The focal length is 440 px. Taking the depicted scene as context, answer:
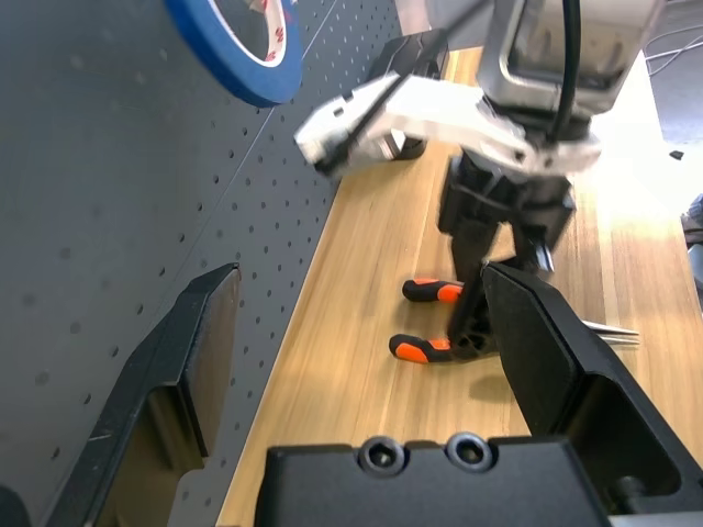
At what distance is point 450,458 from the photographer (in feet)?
0.200

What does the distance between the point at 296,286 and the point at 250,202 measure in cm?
9.2

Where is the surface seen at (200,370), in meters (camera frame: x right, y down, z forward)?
(-0.031, 0.021, 0.088)

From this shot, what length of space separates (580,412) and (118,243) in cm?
20.4

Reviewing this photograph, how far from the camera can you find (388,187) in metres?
0.451

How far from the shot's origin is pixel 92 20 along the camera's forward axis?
191 mm

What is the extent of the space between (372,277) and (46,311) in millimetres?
248

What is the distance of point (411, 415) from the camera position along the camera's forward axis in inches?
11.58

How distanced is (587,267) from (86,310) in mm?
329

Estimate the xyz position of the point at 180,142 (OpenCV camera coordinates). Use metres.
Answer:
(-0.096, -0.070, 0.244)

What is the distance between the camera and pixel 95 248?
19.7 centimetres

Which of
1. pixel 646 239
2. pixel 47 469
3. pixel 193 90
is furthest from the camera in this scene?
pixel 646 239

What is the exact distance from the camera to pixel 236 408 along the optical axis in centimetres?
30.0

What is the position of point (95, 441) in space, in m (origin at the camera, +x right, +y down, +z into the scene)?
(-0.040, 0.027, 0.067)

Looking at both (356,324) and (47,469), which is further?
(356,324)

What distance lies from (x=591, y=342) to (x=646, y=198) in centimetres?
33.7

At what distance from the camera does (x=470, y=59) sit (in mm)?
574

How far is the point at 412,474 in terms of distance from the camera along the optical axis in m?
0.059

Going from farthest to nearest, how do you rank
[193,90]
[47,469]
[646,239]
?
1. [646,239]
2. [193,90]
3. [47,469]

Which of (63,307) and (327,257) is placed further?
(327,257)

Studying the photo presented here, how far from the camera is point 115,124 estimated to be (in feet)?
0.669

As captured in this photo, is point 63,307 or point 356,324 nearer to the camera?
point 63,307

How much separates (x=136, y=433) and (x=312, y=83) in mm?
380
